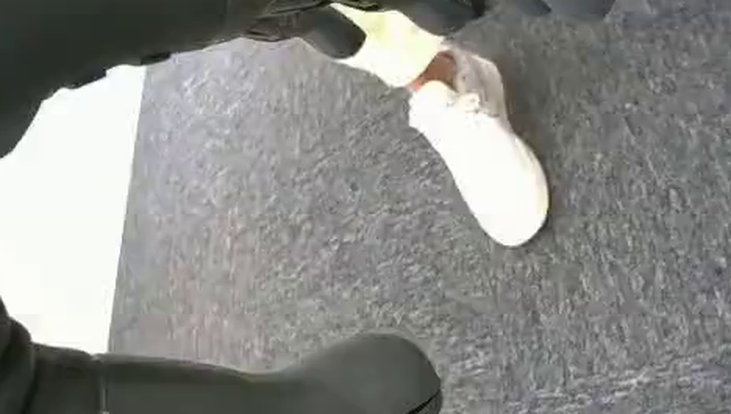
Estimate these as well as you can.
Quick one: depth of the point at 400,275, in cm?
About 93.5 cm
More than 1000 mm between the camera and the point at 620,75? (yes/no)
No
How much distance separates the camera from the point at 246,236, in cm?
About 124.9 cm
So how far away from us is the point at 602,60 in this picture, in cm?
About 77.6 cm
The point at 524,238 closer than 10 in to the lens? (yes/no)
No
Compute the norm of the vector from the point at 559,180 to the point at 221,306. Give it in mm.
About 695 mm
